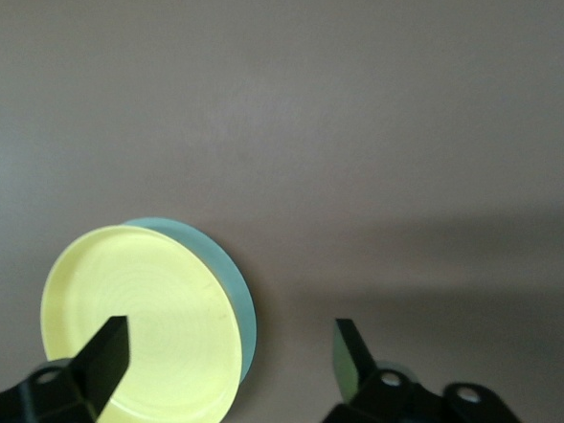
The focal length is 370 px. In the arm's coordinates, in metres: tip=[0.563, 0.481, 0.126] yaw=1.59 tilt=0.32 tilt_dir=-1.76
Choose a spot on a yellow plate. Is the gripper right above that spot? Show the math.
Yellow plate: at (128, 270)
Spot straight below the gripper: (296, 263)
Offset right in the image ~ -0.134 m
Offset up in the image ~ -0.008 m
Image right, in the arm's axes = (cos(yaw), sin(yaw)) = (cos(1.59), sin(1.59)) = (-0.019, 1.000)
Image up, in the arm's axes = (-sin(yaw), cos(yaw)) = (-1.000, -0.019)
Move = offset right * image right + offset up * image up = -0.134 * (-0.019, 1.000) + (-0.008) * (-1.000, -0.019) = (0.011, -0.134) m
New position = tip + move = (0.563, 0.481) + (0.011, -0.134) = (0.574, 0.347) m
Distance to move = sqrt(0.011**2 + (-0.134)**2) = 0.134 m
Lined up (within 0.02 m)? 0.134 >= 0.02, so no
